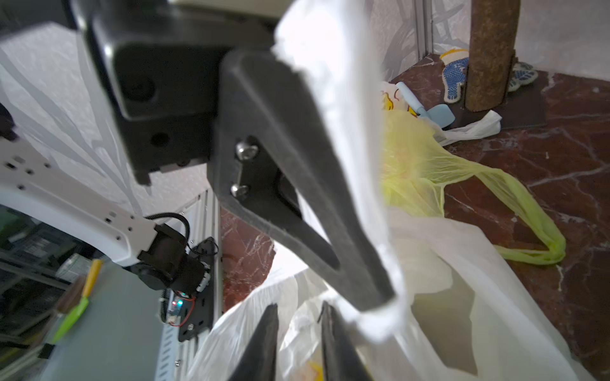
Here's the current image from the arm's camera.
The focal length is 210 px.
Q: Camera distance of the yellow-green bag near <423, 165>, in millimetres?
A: ~308mm
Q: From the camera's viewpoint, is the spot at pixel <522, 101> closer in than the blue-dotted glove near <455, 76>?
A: Yes
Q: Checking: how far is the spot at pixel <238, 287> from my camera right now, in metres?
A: ~0.406m
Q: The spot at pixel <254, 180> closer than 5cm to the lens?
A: No
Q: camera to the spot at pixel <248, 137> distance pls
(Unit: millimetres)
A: ~65mm
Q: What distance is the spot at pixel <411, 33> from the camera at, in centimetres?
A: ~60.4cm
